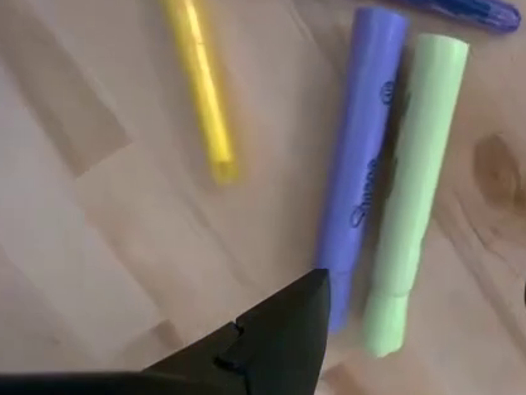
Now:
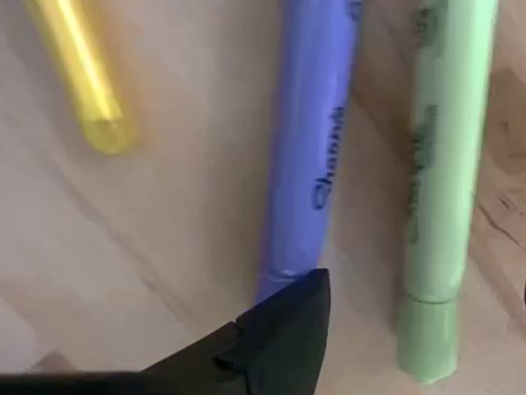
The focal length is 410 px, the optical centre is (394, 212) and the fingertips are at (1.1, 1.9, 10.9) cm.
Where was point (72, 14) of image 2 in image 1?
[212, 93]
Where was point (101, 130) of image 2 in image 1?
[221, 168]
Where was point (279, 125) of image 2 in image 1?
[333, 170]
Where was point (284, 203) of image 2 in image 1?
[333, 222]
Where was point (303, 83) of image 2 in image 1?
[351, 144]
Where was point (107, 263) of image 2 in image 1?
[211, 259]
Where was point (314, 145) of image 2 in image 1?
[355, 184]
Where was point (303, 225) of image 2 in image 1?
[343, 238]
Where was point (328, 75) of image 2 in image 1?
[367, 139]
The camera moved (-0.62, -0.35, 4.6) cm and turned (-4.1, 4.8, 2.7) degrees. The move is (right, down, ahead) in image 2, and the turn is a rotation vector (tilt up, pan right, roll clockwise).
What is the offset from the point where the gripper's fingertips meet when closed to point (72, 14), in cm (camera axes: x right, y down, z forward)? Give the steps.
Match in image 1: (212, 93)
Lens distortion: small
Without the rotation = (212, 93) rotated by (4.1, -4.8, -2.7) degrees = (158, 65)
Disparity in x = 158 - 72 = 86 px
Pixels from centre = 158 - 394 = -236 px
Depth = (focal length * move right - pixels from centre * move ahead) / disparity = (410 * (-0.62) - (-236) * 4.6) / 86 = (-254.2 - (-1085.6)) / 86 = 831.4 / 86 = 9.7 cm
Right of the camera = (x - centre x) * depth / focal length = (72 - 394) * 9.7 / 410 = -7.6 cm
Down from the camera = (y - centre y) * depth / focal length = (14 - 212) * 9.7 / 410 = -4.7 cm
Offset = (right, down, depth) - fingertips = (-7.6, -4.7, 9.7) - (1.1, 1.9, 10.9) = (-8.7, -6.6, -1.2) cm
Would the fingertips close on that exact spot? no
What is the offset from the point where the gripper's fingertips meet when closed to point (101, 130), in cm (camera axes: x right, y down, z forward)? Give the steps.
Match in image 1: (221, 168)
Lens distortion: small
Without the rotation = (221, 168) rotated by (4.1, -4.8, -2.7) degrees = (174, 145)
Disparity in x = 174 - 101 = 73 px
Pixels from centre = 174 - 394 = -220 px
Depth = (focal length * move right - pixels from centre * move ahead) / disparity = (410 * (-0.62) - (-220) * 4.6) / 73 = (-254.2 - (-1012)) / 73 = 757.8 / 73 = 10.4 cm
Right of the camera = (x - centre x) * depth / focal length = (101 - 394) * 10.4 / 410 = -7.4 cm
Down from the camera = (y - centre y) * depth / focal length = (130 - 212) * 10.4 / 410 = -2.1 cm
Offset = (right, down, depth) - fingertips = (-7.4, -2.1, 10.4) - (1.1, 1.9, 10.9) = (-8.5, -4.0, -0.5) cm
Would the fingertips close on that exact spot? no
